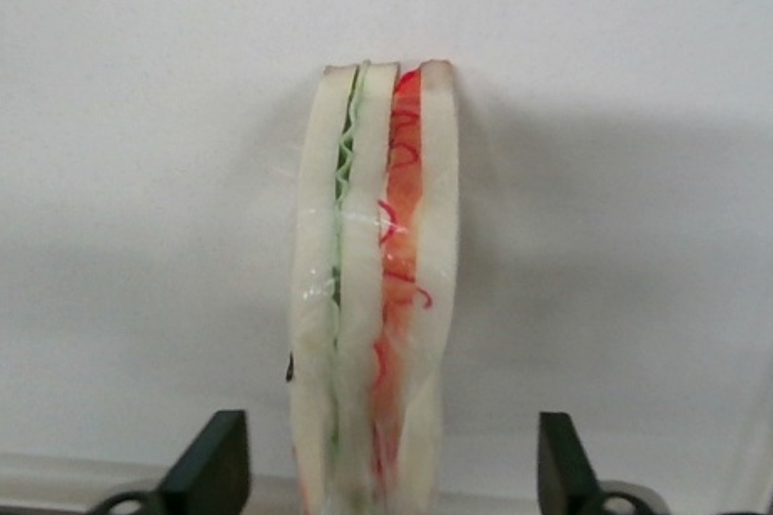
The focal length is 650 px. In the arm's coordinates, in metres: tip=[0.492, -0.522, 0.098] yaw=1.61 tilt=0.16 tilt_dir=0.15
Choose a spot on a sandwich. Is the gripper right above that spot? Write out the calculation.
Sandwich: at (371, 316)
Spot straight below the gripper: (398, 419)
Error right in the picture ~ -0.007 m
Error up in the picture ~ 0.019 m
Picture right, in the arm's axes = (cos(yaw), sin(yaw)) = (cos(1.61), sin(1.61)) = (-0.039, 0.999)
Picture up, in the arm's axes = (-sin(yaw), cos(yaw)) = (-0.999, -0.039)
Move = error right * picture right + error up * picture up = -0.007 * (-0.039, 0.999) + 0.019 * (-0.999, -0.039) = (-0.019, -0.008) m
Goal = tip + move = (0.492, -0.522) + (-0.019, -0.008) = (0.473, -0.530) m
Length of the move = sqrt((-0.019)**2 + (-0.008)**2) = 0.021 m
Lined up (within 0.02 m)? 0.021 >= 0.02, so no
